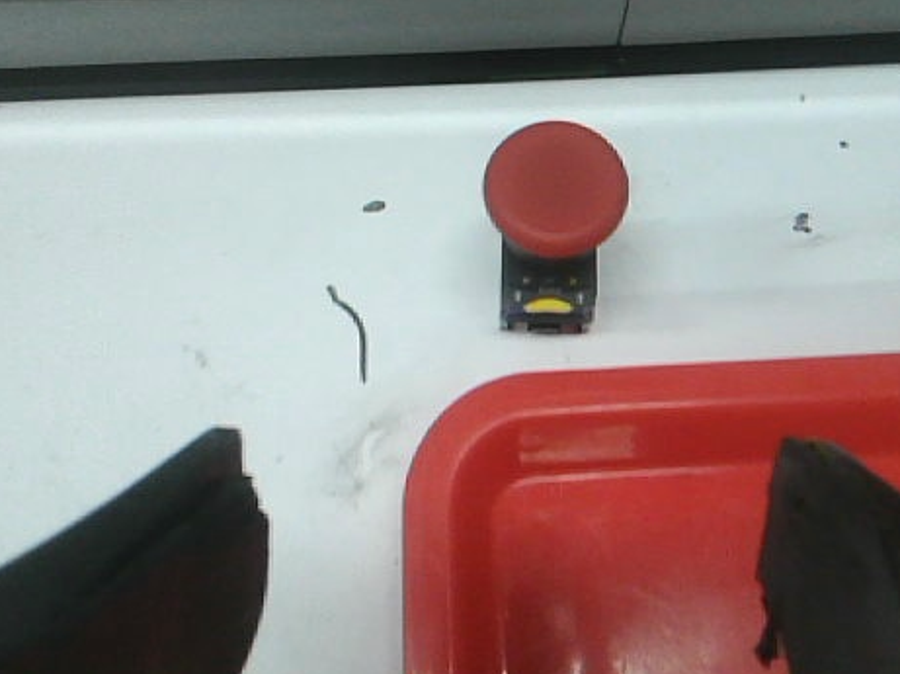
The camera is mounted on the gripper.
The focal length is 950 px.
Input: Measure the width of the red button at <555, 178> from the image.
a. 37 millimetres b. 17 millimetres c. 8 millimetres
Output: a.
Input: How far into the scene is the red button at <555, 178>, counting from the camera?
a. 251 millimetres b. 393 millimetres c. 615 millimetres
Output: a.
